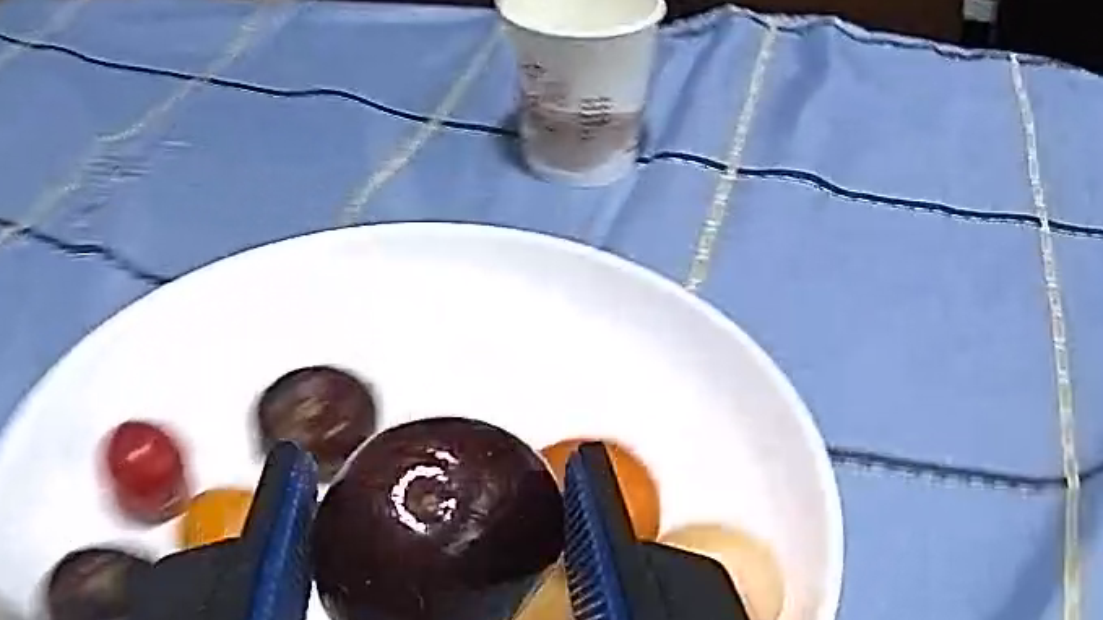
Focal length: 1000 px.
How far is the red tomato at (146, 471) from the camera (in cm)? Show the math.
True span: about 3.3 cm
Edge pixels: (127, 420), (164, 518)
Span in the image = sqrt((164 - 127)^2 + (518 - 420)^2) = 105 px
Depth = focal length * true span / span in the image = 1000 * 3.3 / 105 = 31.4 cm
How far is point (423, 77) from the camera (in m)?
0.553
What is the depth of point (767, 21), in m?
0.578
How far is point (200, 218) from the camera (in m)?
0.458
